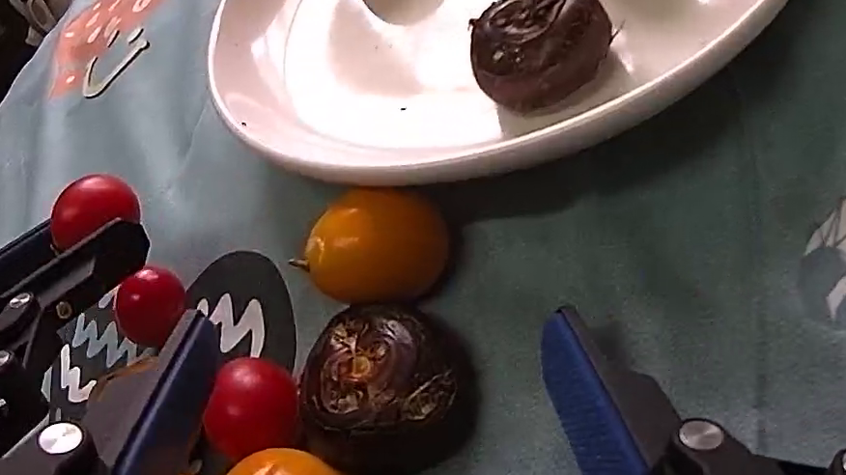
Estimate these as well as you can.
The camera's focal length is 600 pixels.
Question: To push the orange fruit located at (377, 242) toward the held tomato located at (94, 209), which side of the orange fruit located at (377, 242) does my hand go on, right or left, from the camera's view?
Answer: right

Question: To list the held tomato located at (94, 209) ahead of the orange fruit located at (377, 242) when naming things across the image from one edge to the other, which edge, right or left, do you begin at?
Answer: left

